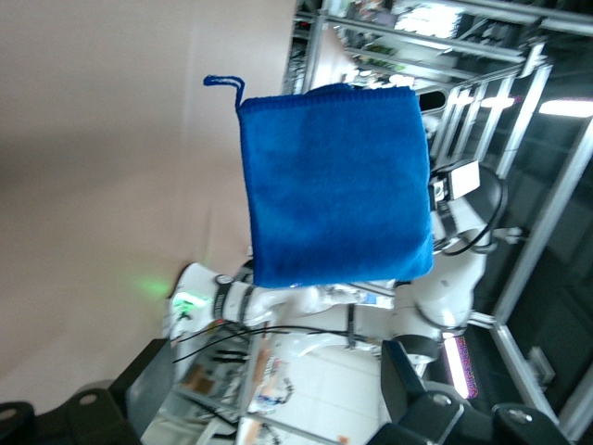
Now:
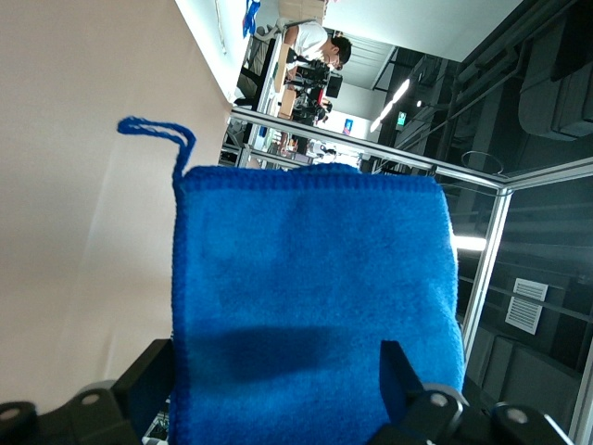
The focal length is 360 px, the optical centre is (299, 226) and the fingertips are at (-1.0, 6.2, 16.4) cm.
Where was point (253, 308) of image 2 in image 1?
[289, 178]
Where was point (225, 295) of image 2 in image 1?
[272, 172]
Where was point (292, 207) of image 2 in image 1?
[305, 117]
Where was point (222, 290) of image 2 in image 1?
[270, 169]
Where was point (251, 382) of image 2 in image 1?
[292, 221]
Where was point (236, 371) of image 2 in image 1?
[283, 214]
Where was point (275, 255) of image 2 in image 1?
[298, 147]
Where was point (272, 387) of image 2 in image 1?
[304, 224]
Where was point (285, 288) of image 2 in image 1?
[305, 166]
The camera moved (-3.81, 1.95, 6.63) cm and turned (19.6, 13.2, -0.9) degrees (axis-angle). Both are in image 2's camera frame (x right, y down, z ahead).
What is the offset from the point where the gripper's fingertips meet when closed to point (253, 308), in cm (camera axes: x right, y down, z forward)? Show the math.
Same point in image 1: (289, 178)
Lens distortion: small
With the camera's turn undone = (289, 178) rotated by (-19.6, -13.2, 0.9) degrees = (202, 303)
Shift in x = 202 - 253 = -51 px
Pixels from centre = 202 - 299 = -97 px
Depth = (focal length * move right - pixels from centre * move ahead) / shift = (360 * (-3.81) - (-97) * 6.63) / (-51) = (-1371.6 - (-643.11)) / (-51) = -728.49 / (-51) = 14.3 cm
Right of the camera = (x - centre x) * depth / focal length = (253 - 299) * 14.3 / 360 = -1.8 cm
Down from the camera = (y - centre y) * depth / focal length = (308 - 226) * 14.3 / 360 = 3.3 cm
Offset = (right, down, depth) - fingertips = (-1.8, 3.3, 14.3) - (-1.0, 6.2, 16.4) = (-0.8, -2.9, -2.1) cm
Would the fingertips close on that exact spot? no
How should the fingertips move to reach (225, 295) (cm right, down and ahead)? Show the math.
Same point in image 1: (272, 172)
Lens distortion: small
With the camera's turn undone = (272, 172) rotated by (-19.6, -13.2, 0.9) degrees = (184, 296)
Shift in x = 184 - 225 = -41 px
Pixels from centre = 184 - 299 = -115 px
Depth = (focal length * move right - pixels from centre * move ahead) / shift = (360 * (-3.81) - (-115) * 6.63) / (-41) = (-1371.6 - (-762.45)) / (-41) = -609.15 / (-41) = 14.9 cm
Right of the camera = (x - centre x) * depth / focal length = (225 - 299) * 14.9 / 360 = -3.1 cm
Down from the camera = (y - centre y) * depth / focal length = (295 - 226) * 14.9 / 360 = 2.9 cm
Offset = (right, down, depth) - fingertips = (-3.1, 2.9, 14.9) - (-1.0, 6.2, 16.4) = (-2.1, -3.3, -1.5) cm
Would the fingertips close on that exact spot? no
